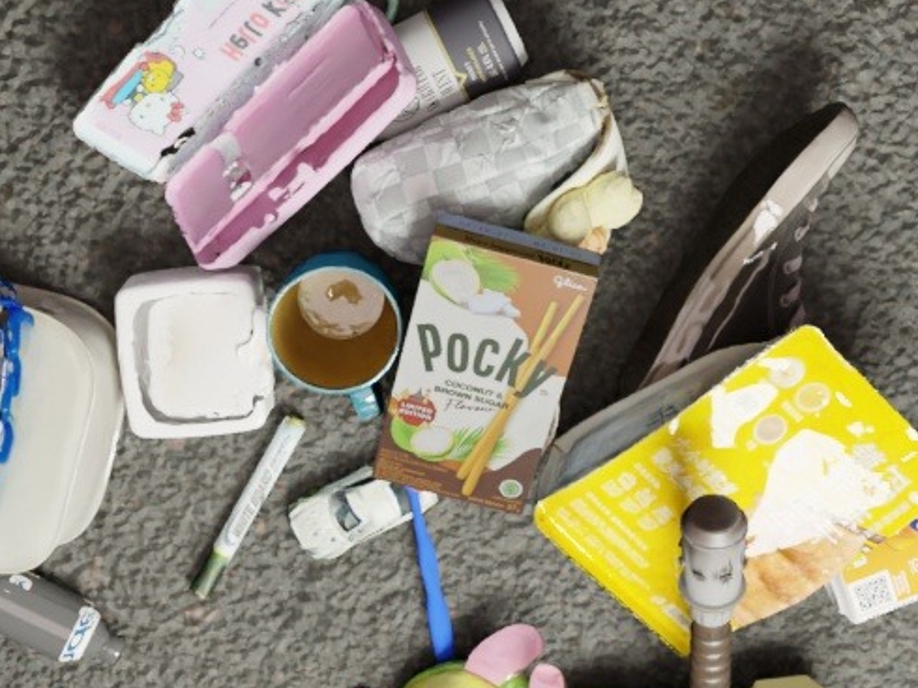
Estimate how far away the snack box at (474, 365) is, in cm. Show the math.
Edges: (520, 232), (451, 496)
Real span ≈ 17.0 cm
Span in the image = √((520 − 451)² + (496 − 232)²) = 273 px
Focal length ≈ 1720 px
Depth = focal length × real span / span in the image = 1720 × 17.0 / 273 = 107.1 cm
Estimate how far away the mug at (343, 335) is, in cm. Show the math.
Edges: (360, 256), (361, 418)
Real span ≈ 10.5 cm
Span in the image = √((361 − 360)² + (418 − 256)²) = 162 px
Depth = focal length × real span / span in the image = 1720 × 10.5 / 162 = 111.5 cm
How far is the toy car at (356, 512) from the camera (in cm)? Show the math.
Edges: (296, 541), (397, 488)
Real span ≈ 7.8 cm
Span in the image = √((397 − 296)² + (541 − 488)²) = 114 px
Depth = focal length × real span / span in the image = 1720 × 7.8 / 114 = 117.7 cm
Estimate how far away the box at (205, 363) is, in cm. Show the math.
Edges: (192, 267), (192, 438)
Real span ≈ 11.2 cm
Span in the image = 438 − 267 = 171 px
Depth = focal length × real span / span in the image = 1720 × 11.2 / 171 = 112.7 cm
